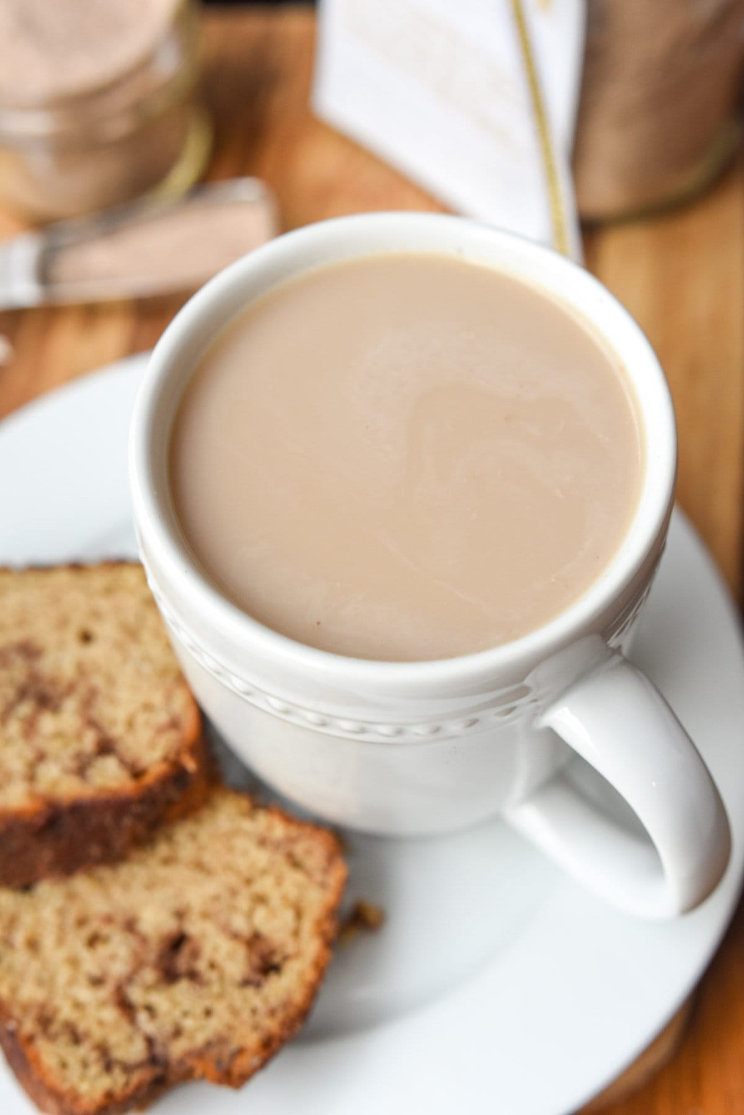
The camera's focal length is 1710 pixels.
Operator: Measure the width of the white ceramic mug near [471, 698] from the image.
Robot: Around 9.0 centimetres, I'd say.
Operator: What's the spatial distance between the white ceramic mug near [471, 698] and the mug handle near [645, 784]?
Robot: The distance is about 3.4 centimetres.
Operator: How wide is the mug handle, so I know how far to open the claw?
Robot: It measures about 3.4 centimetres.
